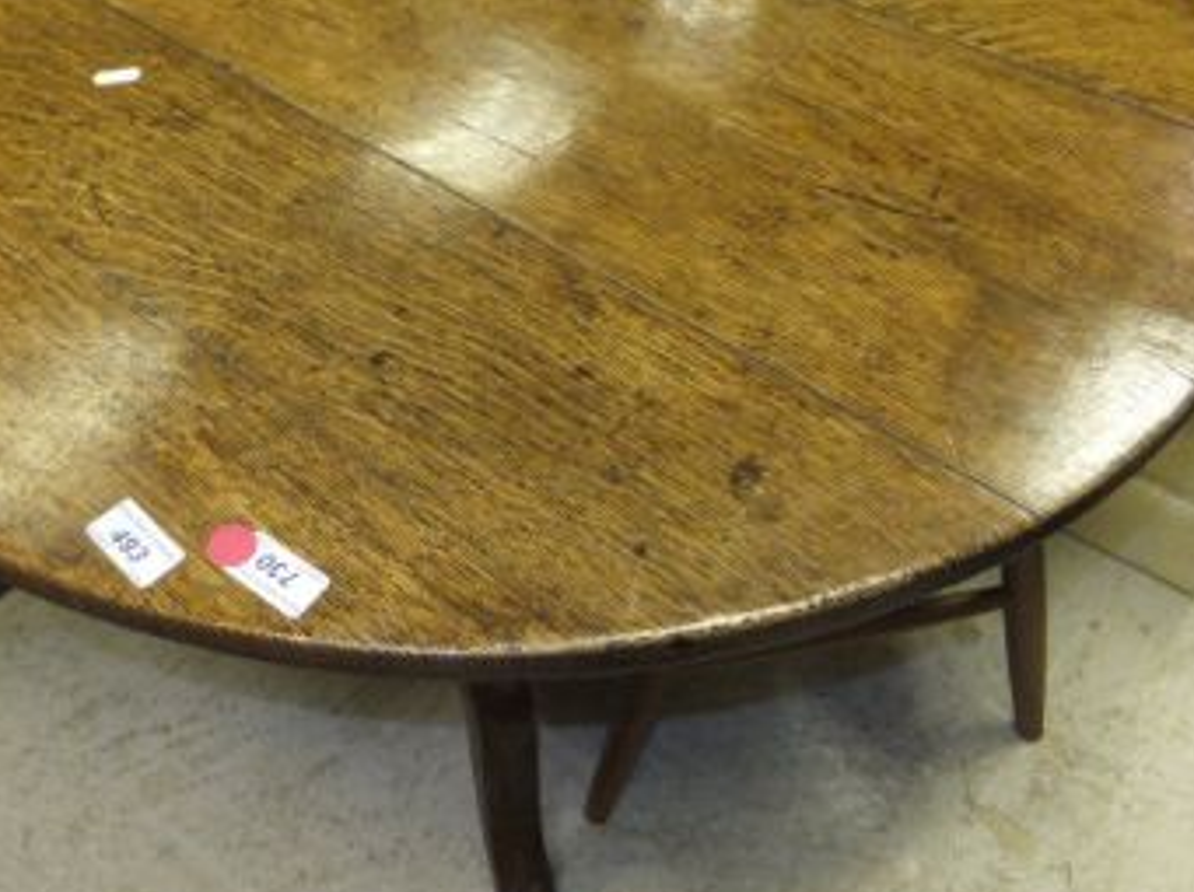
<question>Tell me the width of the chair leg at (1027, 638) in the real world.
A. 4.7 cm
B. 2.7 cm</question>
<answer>B</answer>
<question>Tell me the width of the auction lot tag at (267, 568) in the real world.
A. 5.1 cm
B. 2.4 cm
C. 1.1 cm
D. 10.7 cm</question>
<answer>B</answer>
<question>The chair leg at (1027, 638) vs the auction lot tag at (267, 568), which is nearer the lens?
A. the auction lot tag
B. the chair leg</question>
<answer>A</answer>
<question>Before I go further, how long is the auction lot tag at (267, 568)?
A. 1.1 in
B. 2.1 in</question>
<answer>B</answer>
